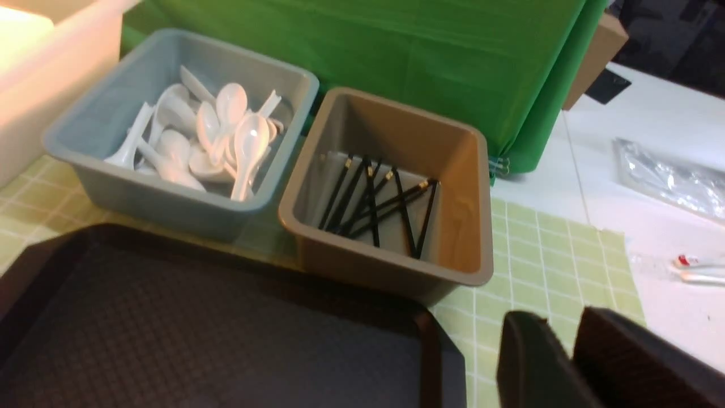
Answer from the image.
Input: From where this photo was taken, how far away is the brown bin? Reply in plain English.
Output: Its depth is about 51.5 cm.
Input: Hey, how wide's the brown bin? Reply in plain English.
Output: Around 23.2 cm, I'd say.
